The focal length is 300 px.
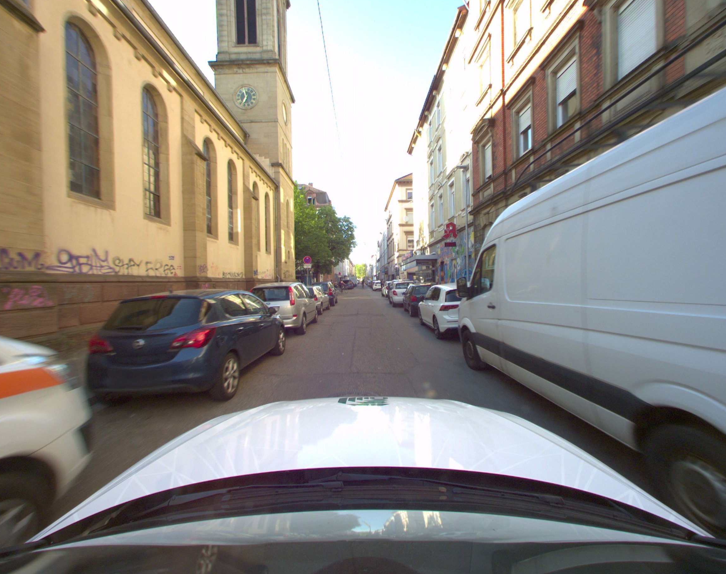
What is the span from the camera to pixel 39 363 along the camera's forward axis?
5.63 feet

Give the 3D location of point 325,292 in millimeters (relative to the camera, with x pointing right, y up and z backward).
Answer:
(-2030, -319, -16491)

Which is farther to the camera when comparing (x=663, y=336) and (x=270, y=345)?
(x=270, y=345)

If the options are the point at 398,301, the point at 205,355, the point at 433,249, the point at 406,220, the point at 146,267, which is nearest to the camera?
the point at 205,355

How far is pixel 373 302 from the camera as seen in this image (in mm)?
21523

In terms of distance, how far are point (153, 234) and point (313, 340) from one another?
256 inches

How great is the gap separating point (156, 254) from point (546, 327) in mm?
11039

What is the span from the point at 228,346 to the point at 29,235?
5.00 meters

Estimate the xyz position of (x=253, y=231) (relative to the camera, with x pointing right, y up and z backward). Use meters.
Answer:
(-6.34, 3.17, -17.52)

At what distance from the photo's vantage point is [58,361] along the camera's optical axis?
183 cm

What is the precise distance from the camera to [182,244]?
1127cm

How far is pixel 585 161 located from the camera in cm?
265

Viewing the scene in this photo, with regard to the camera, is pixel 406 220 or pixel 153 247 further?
pixel 406 220

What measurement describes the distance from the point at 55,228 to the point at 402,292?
14425 millimetres

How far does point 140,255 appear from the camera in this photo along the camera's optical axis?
909cm

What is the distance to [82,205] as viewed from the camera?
720 centimetres

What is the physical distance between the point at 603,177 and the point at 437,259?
69.4 feet

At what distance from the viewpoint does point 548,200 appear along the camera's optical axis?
309cm

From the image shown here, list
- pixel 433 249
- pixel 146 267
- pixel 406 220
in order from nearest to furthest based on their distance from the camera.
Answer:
pixel 146 267 → pixel 433 249 → pixel 406 220

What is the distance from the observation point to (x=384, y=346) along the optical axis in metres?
6.97

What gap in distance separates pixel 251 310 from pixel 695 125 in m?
5.30

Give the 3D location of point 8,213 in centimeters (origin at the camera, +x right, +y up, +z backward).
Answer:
(-622, 127, -523)

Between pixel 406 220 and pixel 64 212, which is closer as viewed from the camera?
pixel 64 212
